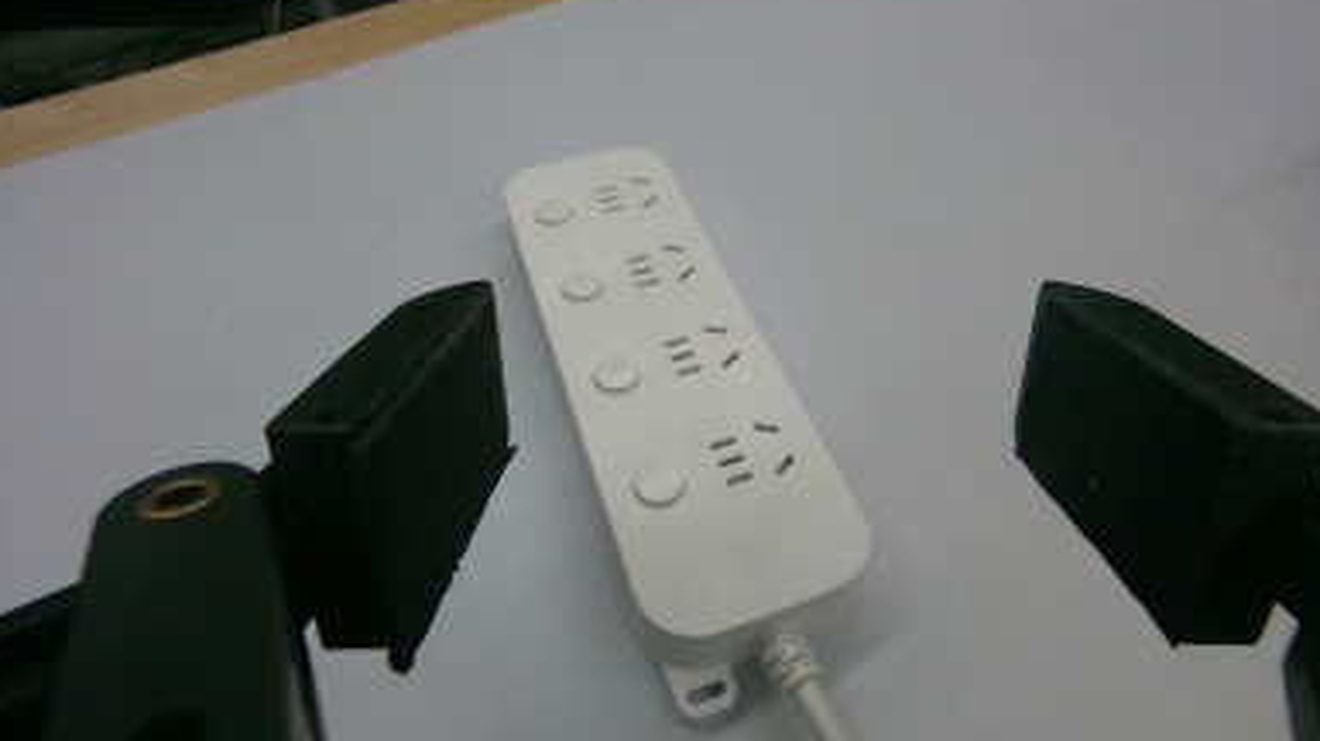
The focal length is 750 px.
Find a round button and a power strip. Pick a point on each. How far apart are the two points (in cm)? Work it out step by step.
Round button: pixel (660, 485), depth ~ 20.9 cm
Power strip: pixel (735, 519), depth ~ 20.4 cm
Difference in the image plane ~ 2.3 cm
Depth difference = 20.9 - 20.4 = 0.5 cm
Straight-line distance = sqrt(difference in the image plane**2 + depth difference**2) = sqrt(2.3**2 + 0.5**2) = 2.4 cm
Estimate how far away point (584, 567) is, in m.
0.23
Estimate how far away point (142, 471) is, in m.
0.24
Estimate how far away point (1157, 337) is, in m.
0.09
